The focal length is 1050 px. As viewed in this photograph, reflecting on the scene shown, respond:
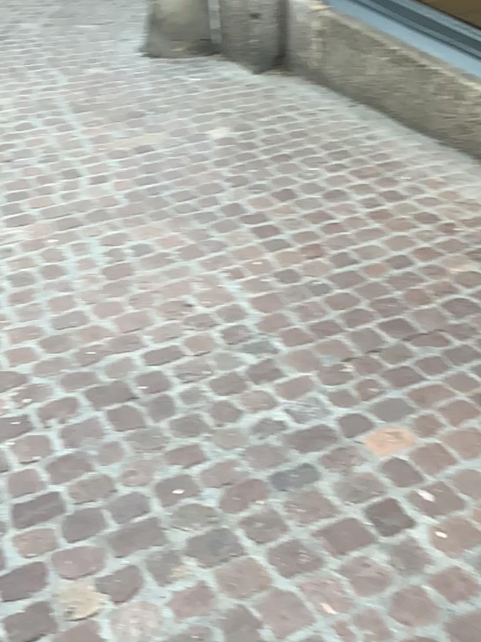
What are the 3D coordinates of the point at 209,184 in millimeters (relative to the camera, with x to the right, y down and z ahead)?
(-112, -495, 3778)

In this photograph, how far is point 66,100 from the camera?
468 cm

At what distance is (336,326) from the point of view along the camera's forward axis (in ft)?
9.32

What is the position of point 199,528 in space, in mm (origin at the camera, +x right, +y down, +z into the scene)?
(-82, 425, 2187)

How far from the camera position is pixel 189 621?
1958 mm

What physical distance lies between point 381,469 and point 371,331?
58 cm

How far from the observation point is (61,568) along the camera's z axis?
2.11 metres

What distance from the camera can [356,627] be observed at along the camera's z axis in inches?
75.2

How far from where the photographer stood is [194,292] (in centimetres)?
308

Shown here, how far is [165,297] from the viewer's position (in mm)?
3062

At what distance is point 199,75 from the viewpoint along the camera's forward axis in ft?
16.0

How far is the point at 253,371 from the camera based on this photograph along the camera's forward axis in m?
2.68

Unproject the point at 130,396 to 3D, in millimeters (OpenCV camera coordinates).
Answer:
(-270, 183, 2632)
